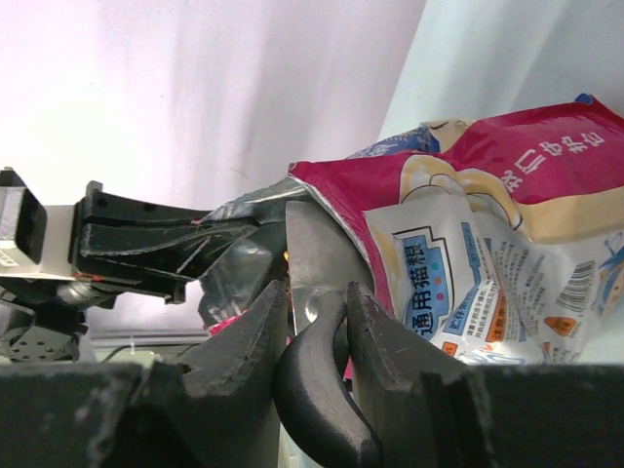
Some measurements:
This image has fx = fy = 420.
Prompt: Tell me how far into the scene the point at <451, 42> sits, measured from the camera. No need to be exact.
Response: About 22 in.

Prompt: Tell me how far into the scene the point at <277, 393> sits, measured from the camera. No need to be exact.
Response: About 4 in.

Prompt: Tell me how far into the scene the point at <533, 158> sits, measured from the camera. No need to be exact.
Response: About 11 in.

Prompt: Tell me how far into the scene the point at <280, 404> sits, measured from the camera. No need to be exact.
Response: About 4 in.

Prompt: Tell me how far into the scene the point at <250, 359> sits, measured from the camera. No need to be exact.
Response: About 3 in.

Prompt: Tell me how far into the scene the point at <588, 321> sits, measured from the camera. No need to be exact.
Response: About 11 in.

